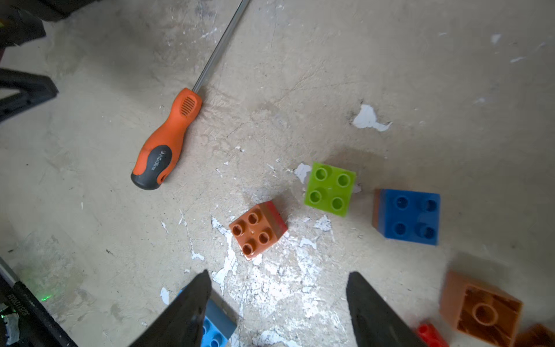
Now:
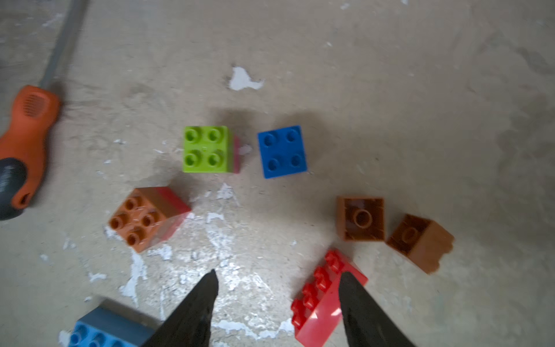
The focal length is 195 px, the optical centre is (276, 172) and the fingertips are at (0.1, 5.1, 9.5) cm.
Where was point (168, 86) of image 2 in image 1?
[292, 110]
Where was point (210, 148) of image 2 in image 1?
[337, 191]
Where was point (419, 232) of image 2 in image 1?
out of view
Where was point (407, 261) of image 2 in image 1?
out of view
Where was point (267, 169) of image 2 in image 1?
[393, 231]
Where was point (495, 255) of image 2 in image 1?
out of view
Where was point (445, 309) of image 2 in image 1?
out of view
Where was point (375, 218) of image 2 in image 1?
[501, 320]
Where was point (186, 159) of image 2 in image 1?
[310, 195]
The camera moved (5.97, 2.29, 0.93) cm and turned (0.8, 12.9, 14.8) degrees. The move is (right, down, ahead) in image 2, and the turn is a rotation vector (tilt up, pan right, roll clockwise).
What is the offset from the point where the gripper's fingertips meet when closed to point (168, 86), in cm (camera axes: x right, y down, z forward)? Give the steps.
In image 1: (292, 110)
Lens distortion: small
Without the rotation = (292, 110) rotated by (-0.8, -12.9, -14.8) degrees = (232, 116)
Parallax in x = 232 - 168 = 64 px
Pixels from centre = 232 - 276 = -44 px
Depth = (focal length × move right - pixels from centre × move ahead) / parallax = (195 × 5.97 - (-44) × 0.93) / 64 = (1164.15 - (-40.92)) / 64 = 1205.07 / 64 = 18.8 cm
Right of the camera ≈ -10.4 cm
Down from the camera ≈ -7.7 cm
From the fingertips = (right, down, depth) - fingertips = (-10.4, -7.7, 18.8) - (0.1, 5.1, 9.5) = (-10.5, -12.8, 9.3) cm
Between the fingers? no
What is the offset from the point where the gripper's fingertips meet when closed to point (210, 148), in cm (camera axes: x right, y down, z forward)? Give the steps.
In image 1: (337, 191)
Lens distortion: small
Without the rotation = (337, 191) rotated by (-0.8, -12.9, -14.8) degrees = (295, 183)
Parallax in x = 295 - 210 = 85 px
Pixels from centre = 295 - 276 = 19 px
Depth = (focal length × move right - pixels from centre × move ahead) / parallax = (195 × 5.97 - 19 × 0.93) / 85 = (1164.15 - 17.67) / 85 = 1146.48 / 85 = 13.5 cm
Right of the camera = (x - centre x) × depth / focal length = (210 - 276) × 13.5 / 195 = -4.6 cm
Down from the camera = (y - centre y) × depth / focal length = (148 - 172) × 13.5 / 195 = -1.7 cm
From the fingertips = (right, down, depth) - fingertips = (-4.6, -1.7, 13.5) - (0.1, 5.1, 9.5) = (-4.7, -6.8, 4.0) cm
Between the fingers? no
